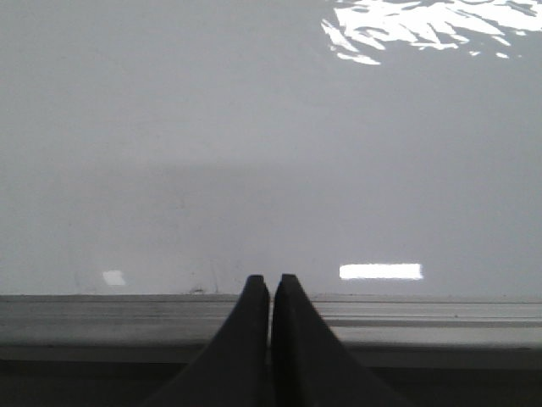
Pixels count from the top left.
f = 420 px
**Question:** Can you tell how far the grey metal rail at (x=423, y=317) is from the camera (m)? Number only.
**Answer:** 0.171

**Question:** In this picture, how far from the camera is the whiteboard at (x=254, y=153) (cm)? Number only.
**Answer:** 18.7

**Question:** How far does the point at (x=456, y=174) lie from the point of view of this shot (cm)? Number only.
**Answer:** 17.5

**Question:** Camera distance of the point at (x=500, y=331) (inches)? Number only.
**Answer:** 6.5

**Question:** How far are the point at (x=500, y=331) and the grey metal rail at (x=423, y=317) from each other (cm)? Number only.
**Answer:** 2.9

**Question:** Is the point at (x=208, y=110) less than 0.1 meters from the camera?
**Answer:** Nope.

